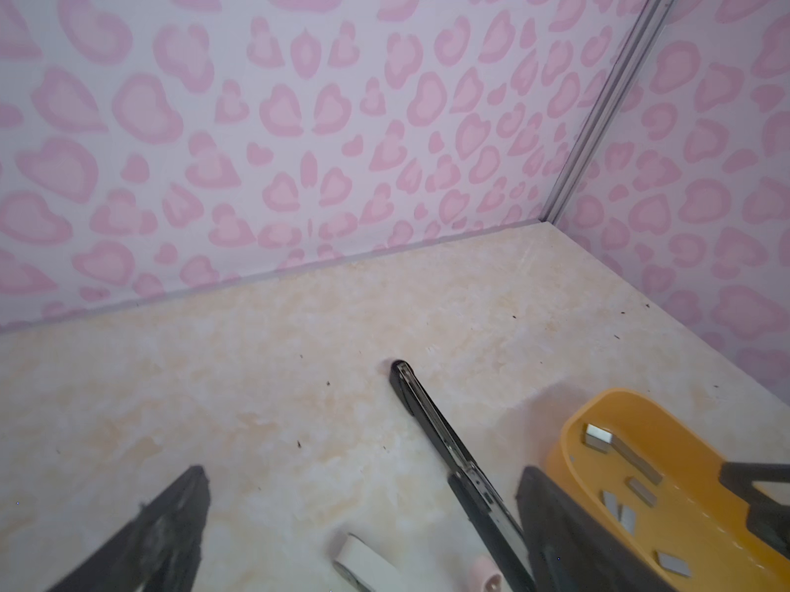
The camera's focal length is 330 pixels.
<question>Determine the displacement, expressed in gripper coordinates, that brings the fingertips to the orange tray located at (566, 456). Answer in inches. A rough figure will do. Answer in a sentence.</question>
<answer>In the end effector's own frame, reaching the orange tray located at (566, 456) takes a move of 8 in to the right, 8 in down and 7 in forward.</answer>
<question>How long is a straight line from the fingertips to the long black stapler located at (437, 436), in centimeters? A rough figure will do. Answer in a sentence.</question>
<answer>The gap between the jaw tips and the long black stapler located at (437, 436) is about 32 cm.</answer>
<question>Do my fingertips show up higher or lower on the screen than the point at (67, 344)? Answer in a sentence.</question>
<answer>In the picture, the fingertips appear lower than the point at (67, 344).</answer>
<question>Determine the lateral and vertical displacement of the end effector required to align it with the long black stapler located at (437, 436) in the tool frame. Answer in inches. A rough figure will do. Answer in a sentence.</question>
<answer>The sideways and vertical offset from the gripper's axis to the long black stapler located at (437, 436) is 4 in to the right and 9 in down.</answer>
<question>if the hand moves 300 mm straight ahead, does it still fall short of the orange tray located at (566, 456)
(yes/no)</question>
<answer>No</answer>
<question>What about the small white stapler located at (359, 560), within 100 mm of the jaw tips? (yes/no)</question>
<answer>No</answer>
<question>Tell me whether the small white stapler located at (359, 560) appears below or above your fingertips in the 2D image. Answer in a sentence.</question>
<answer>In the 2D image, the small white stapler located at (359, 560) is below the fingertips.</answer>
